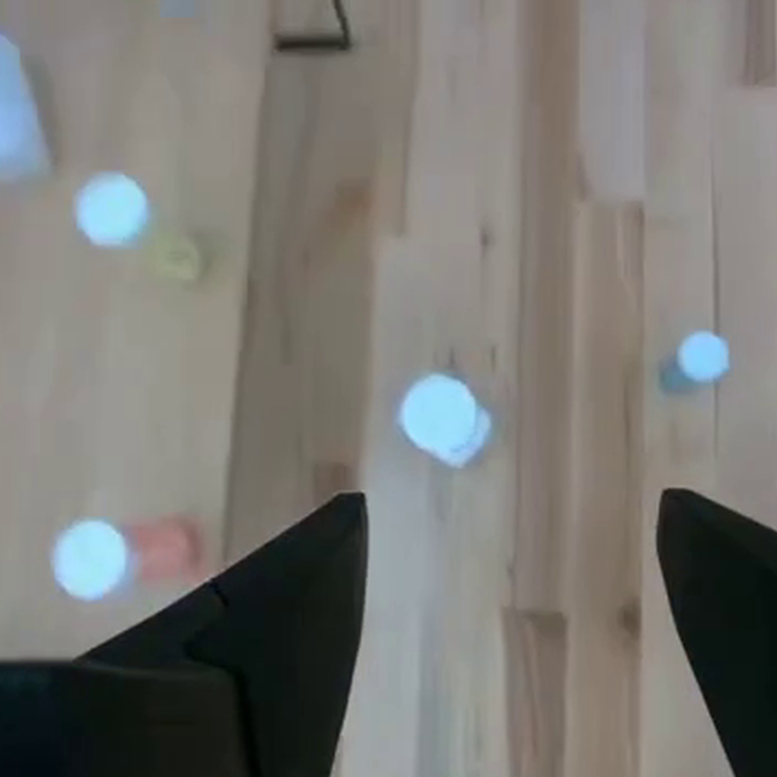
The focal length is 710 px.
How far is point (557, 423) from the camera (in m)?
0.442
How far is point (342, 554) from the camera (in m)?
0.088
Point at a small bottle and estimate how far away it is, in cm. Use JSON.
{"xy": [447, 423], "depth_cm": 36.4}
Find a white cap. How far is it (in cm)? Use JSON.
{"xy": [112, 200], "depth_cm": 26.1}
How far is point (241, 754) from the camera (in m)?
0.059
